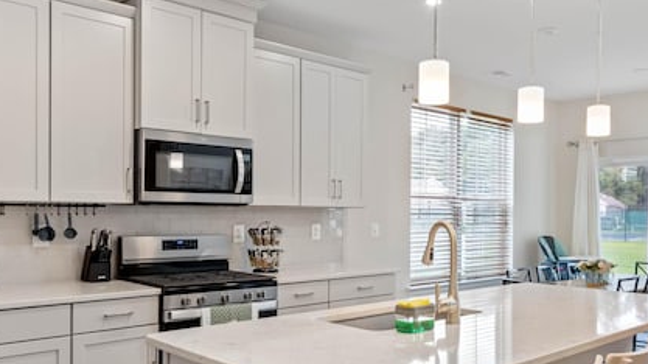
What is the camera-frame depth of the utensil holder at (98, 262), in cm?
349.0
